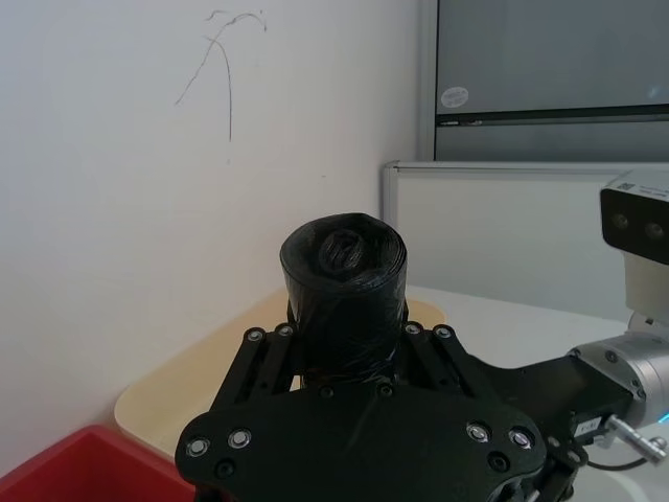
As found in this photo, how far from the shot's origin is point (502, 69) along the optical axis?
119.8 centimetres

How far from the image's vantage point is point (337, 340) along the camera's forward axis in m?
0.142

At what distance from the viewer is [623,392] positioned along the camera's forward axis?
24.1cm

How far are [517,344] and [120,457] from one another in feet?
1.907

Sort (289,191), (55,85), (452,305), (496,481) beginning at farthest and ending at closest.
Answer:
(452,305) → (289,191) → (55,85) → (496,481)

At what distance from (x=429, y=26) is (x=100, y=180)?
1123mm

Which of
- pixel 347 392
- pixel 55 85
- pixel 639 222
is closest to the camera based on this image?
pixel 347 392

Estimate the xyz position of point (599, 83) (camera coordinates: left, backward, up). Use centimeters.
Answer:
(-73.2, -112.0, 46.5)

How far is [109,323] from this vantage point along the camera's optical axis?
38.7cm

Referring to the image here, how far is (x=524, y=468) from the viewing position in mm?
99

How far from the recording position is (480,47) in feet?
3.942

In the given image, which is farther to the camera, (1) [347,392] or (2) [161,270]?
(2) [161,270]

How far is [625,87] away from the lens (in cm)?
110.2

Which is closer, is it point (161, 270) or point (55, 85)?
point (55, 85)

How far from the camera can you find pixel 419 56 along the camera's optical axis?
1146 millimetres

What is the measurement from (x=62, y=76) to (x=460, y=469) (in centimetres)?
36.0

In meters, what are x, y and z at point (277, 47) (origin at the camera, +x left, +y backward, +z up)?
(0.071, -0.519, 0.260)

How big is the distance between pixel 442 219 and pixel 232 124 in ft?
2.163

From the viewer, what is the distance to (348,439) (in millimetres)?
107

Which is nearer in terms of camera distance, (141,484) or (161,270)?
(141,484)

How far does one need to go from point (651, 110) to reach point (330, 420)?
1.370 metres

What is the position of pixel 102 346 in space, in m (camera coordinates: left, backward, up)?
(0.217, -0.384, -0.089)

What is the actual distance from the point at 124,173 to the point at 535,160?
1199 mm
